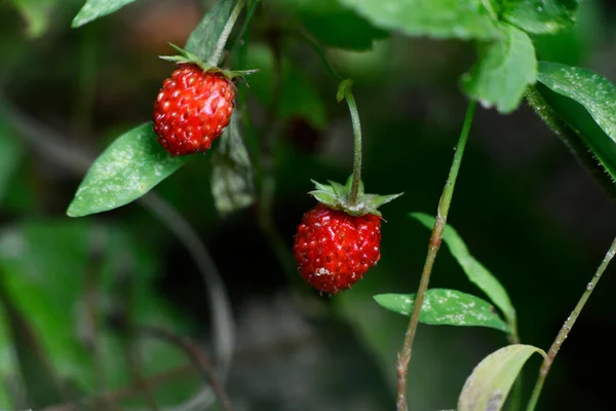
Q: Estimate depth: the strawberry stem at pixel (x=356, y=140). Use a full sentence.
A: As far as I can tell, the strawberry stem at pixel (x=356, y=140) is 135 mm from the camera.
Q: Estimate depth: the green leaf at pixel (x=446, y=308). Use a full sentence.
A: As far as I can tell, the green leaf at pixel (x=446, y=308) is 139 mm from the camera.
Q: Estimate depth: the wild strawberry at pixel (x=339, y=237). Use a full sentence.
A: As far as I can tell, the wild strawberry at pixel (x=339, y=237) is 139 mm from the camera.
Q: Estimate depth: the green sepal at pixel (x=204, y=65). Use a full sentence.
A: As far as I can tell, the green sepal at pixel (x=204, y=65) is 133 mm from the camera.
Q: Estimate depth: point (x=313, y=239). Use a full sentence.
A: As far as I can tell, point (x=313, y=239) is 140 mm from the camera.
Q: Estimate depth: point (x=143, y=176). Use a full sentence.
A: As far as I can tell, point (x=143, y=176) is 136 mm from the camera.
